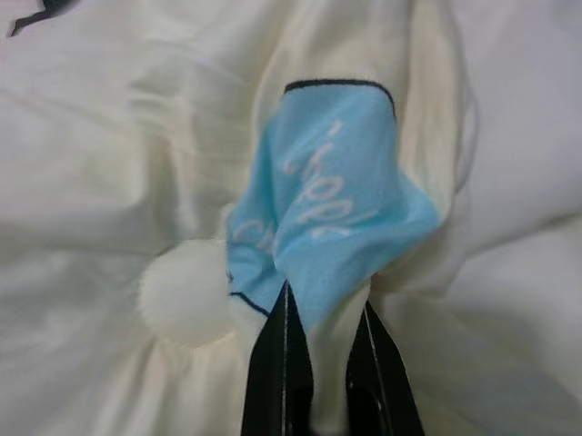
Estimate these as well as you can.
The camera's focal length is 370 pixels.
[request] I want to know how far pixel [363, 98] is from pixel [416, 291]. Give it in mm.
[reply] Approx. 53 mm.
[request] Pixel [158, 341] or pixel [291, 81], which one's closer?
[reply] Pixel [291, 81].
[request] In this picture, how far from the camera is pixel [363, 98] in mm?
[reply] Approx. 88 mm.
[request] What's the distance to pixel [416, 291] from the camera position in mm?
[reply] Approx. 101 mm.
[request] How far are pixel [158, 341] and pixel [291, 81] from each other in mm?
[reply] Approx. 84 mm.
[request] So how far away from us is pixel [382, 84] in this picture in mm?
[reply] Approx. 88 mm.
